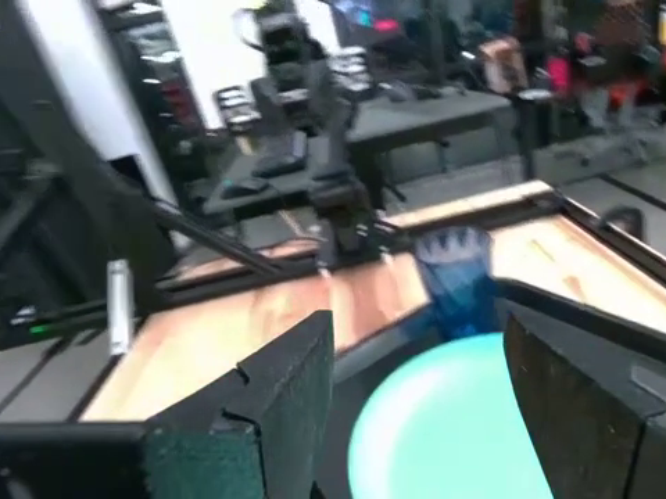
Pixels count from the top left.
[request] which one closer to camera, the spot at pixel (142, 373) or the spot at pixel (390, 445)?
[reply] spot at pixel (390, 445)
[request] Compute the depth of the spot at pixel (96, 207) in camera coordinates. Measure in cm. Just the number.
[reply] 71.4
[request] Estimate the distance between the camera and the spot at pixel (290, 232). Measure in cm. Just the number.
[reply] 102.4
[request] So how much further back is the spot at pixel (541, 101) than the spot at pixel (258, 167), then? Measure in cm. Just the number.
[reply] 104.4
